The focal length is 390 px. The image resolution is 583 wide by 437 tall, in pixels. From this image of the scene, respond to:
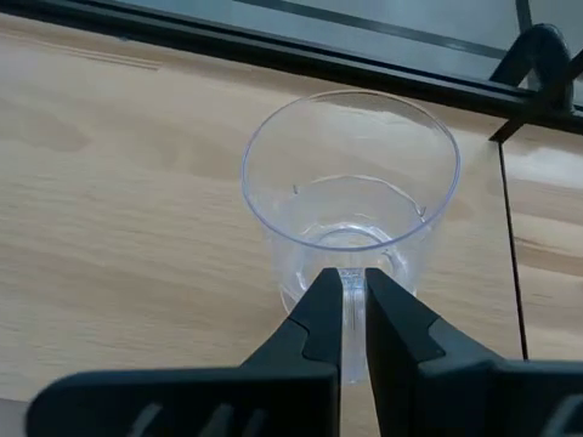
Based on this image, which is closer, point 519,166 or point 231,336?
point 231,336

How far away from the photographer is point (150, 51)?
333 mm

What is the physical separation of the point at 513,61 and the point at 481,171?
189 millimetres

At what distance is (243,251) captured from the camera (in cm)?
22.0

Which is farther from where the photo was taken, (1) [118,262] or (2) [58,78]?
(2) [58,78]

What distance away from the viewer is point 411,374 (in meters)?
0.059

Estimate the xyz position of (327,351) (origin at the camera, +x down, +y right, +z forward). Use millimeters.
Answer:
(21, 6, 62)

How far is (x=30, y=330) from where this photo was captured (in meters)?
0.190

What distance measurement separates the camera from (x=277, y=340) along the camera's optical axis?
0.067 metres

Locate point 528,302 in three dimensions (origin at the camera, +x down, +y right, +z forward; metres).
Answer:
(0.060, 0.170, 0.269)

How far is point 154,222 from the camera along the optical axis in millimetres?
223

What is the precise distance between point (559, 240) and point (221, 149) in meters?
0.266

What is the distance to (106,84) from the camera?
0.878ft

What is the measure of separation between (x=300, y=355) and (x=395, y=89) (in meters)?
0.328

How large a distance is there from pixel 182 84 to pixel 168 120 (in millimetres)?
35

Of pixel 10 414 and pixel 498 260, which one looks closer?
pixel 10 414

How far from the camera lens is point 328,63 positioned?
1.088 feet

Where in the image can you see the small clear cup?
(349,193)
